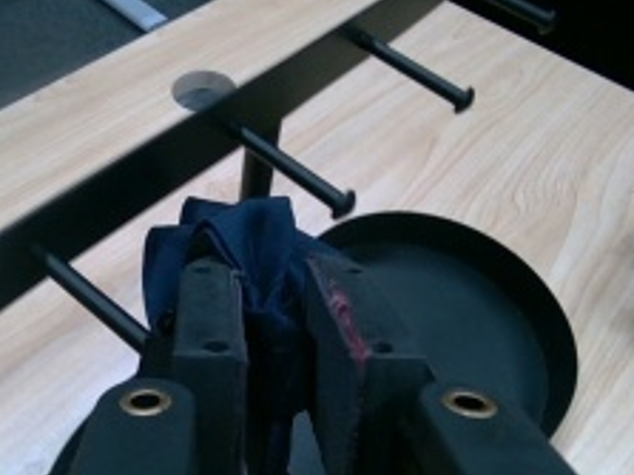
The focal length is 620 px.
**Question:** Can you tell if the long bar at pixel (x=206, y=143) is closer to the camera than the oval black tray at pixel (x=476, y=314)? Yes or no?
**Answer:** yes

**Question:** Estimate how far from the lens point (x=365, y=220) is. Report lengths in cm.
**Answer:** I'd say 36.8 centimetres.

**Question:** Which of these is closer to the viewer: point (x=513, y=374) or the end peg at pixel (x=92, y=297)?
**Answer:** The end peg at pixel (x=92, y=297) is nearer.

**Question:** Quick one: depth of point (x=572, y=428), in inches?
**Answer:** I'd say 13.4 inches.

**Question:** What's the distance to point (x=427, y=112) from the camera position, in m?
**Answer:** About 0.485 metres from the camera.

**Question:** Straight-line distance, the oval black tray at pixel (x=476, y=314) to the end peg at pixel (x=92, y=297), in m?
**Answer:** Roughly 0.285 metres in a straight line.

